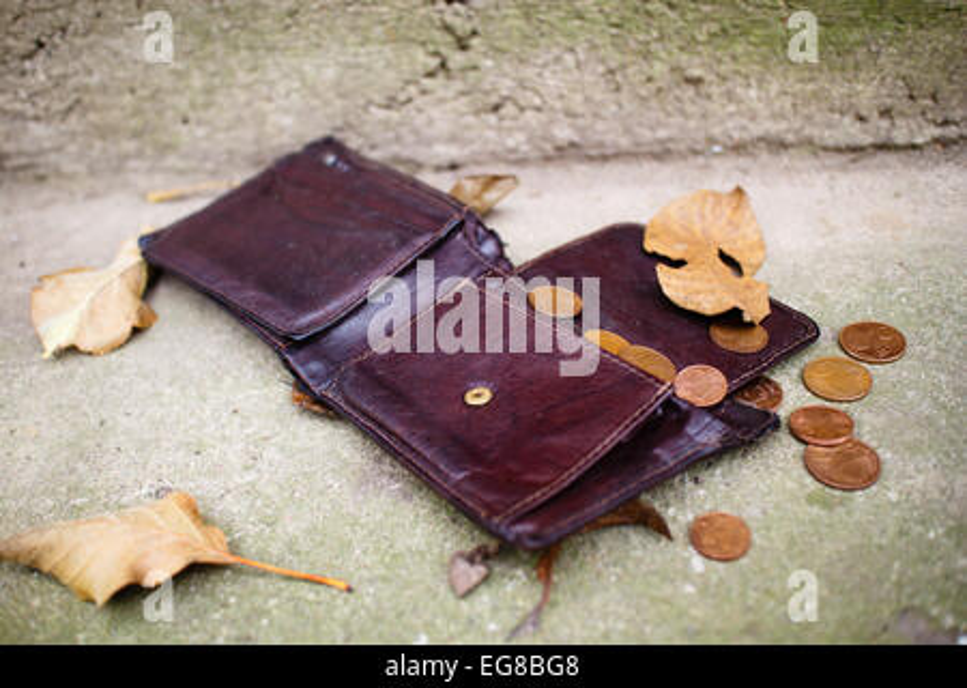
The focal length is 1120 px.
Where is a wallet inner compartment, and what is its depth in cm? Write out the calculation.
Location: (508, 424)
Edges: (327, 394), (641, 420)
Size in pixels = sqrt((641 - 327)**2 + (420 - 394)**2) = 315 px
Real size ~ 8.7 cm
Depth = focal length * real size / size in pixels = 1120 * 8.7 / 315 = 30.9 cm
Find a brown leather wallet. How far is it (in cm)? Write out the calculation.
Location: (420, 396)
Edges: (181, 222), (748, 441)
Size in pixels = sqrt((748 - 181)**2 + (441 - 222)**2) = 608 px
Real size ~ 18.8 cm
Depth = focal length * real size / size in pixels = 1120 * 18.8 / 608 = 34.6 cm
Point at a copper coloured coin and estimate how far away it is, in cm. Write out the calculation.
Location: (843, 465)
Edges: (804, 459), (877, 469)
Size in pixels = sqrt((877 - 804)**2 + (469 - 459)**2) = 74 px
Real size ~ 2.0 cm
Depth = focal length * real size / size in pixels = 1120 * 2.0 / 74 = 30.3 cm
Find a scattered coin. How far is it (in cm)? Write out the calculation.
Location: (836, 379)
Edges: (802, 373), (871, 385)
Size in pixels = sqrt((871 - 802)**2 + (385 - 373)**2) = 70 px
Real size ~ 2.1 cm
Depth = focal length * real size / size in pixels = 1120 * 2.1 / 70 = 33.6 cm
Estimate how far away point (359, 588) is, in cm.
29.7
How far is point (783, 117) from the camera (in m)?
0.429
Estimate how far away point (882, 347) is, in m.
0.345
